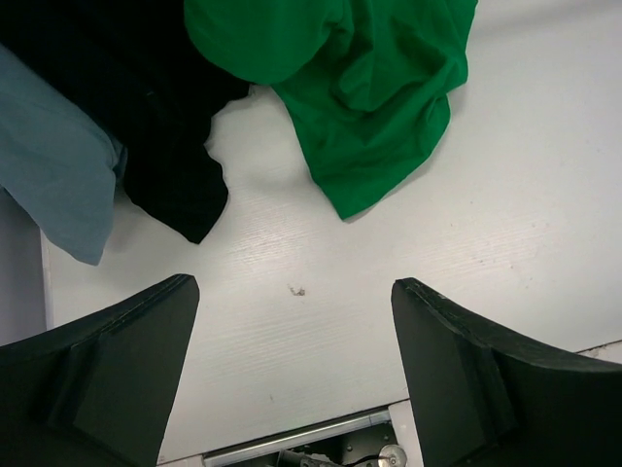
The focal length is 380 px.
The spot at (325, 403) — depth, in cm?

40.9 cm

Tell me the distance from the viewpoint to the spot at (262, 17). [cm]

26.3 cm

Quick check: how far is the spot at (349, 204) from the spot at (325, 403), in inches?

8.9 in

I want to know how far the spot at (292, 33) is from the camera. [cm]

28.7 cm

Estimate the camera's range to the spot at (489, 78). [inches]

19.5 in

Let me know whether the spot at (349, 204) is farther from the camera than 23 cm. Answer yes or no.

yes

